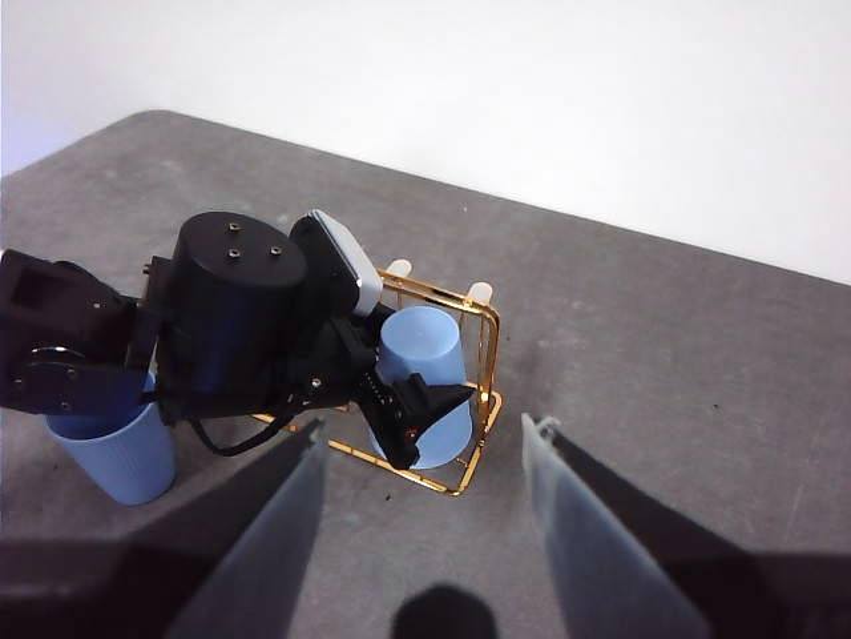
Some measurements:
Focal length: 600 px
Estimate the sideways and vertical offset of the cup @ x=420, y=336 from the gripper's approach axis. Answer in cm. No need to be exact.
left: 1 cm and down: 6 cm

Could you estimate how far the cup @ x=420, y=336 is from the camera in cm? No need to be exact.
34 cm

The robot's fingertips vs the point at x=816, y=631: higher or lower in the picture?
higher

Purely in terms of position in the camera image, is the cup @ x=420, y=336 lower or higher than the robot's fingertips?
higher

